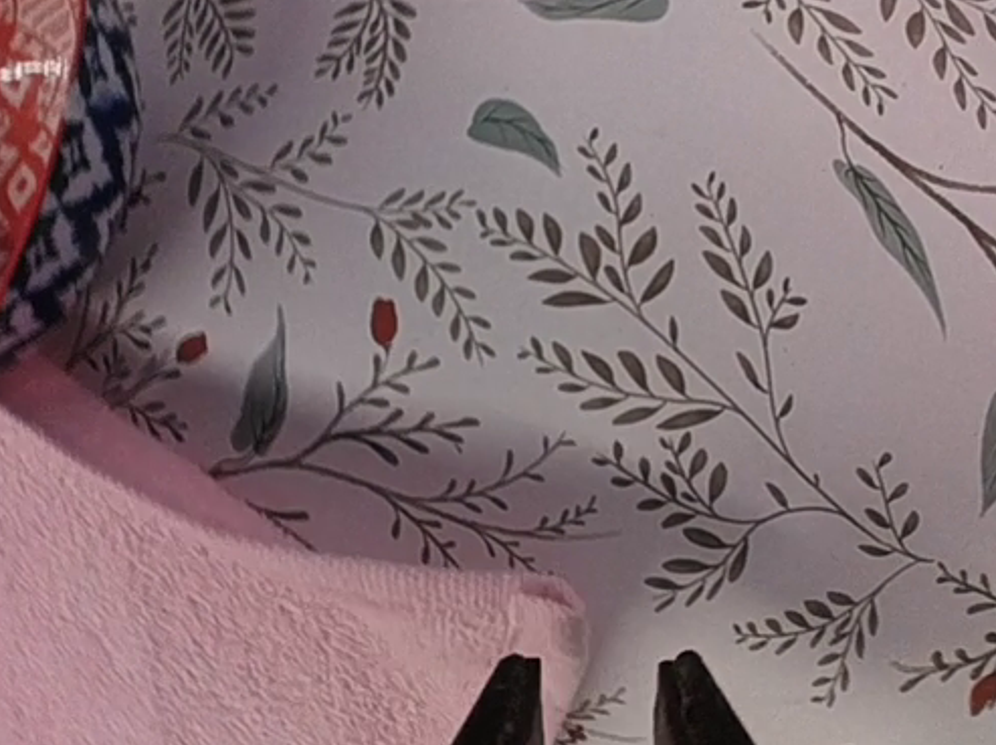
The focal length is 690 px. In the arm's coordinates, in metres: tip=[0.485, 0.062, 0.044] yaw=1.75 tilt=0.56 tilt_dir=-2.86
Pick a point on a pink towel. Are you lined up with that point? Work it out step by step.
Pink towel: pixel (146, 661)
Where the gripper would land: (611, 613)
Gap right in the picture ~ -0.115 m
Gap up in the picture ~ -0.023 m
Picture right, in the arm's axes = (cos(yaw), sin(yaw)) = (cos(1.75), sin(1.75)) = (-0.178, 0.984)
Picture up, in the arm's axes = (-sin(yaw), cos(yaw)) = (-0.984, -0.178)
Move = gap right * picture right + gap up * picture up = -0.115 * (-0.178, 0.984) + (-0.023) * (-0.984, -0.178) = (0.043, -0.109) m
Target = tip + move = (0.485, 0.062) + (0.043, -0.109) = (0.528, -0.047) m
Length of the move = sqrt(0.043**2 + (-0.109)**2) = 0.117 m
Lined up (within 0.02 m)? 0.117 >= 0.02, so no
